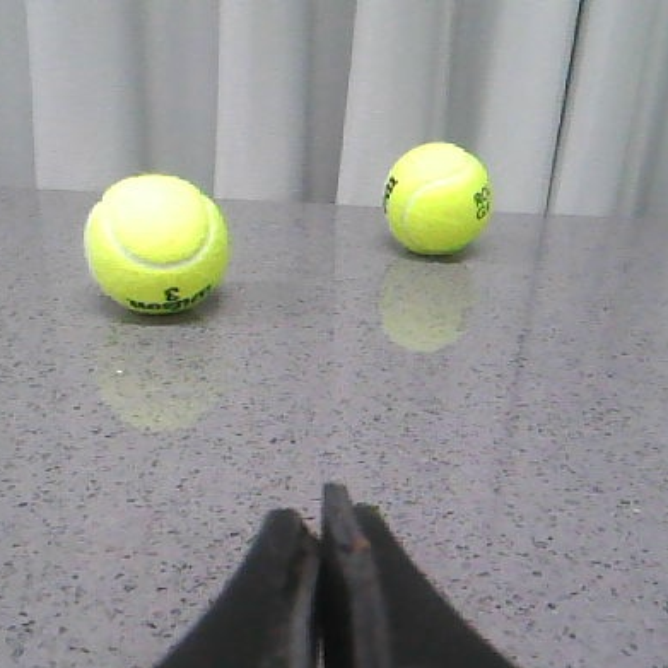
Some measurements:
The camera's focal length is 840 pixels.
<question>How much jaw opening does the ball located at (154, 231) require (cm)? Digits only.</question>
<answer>6.6</answer>
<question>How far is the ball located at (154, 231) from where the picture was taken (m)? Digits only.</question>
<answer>0.375</answer>
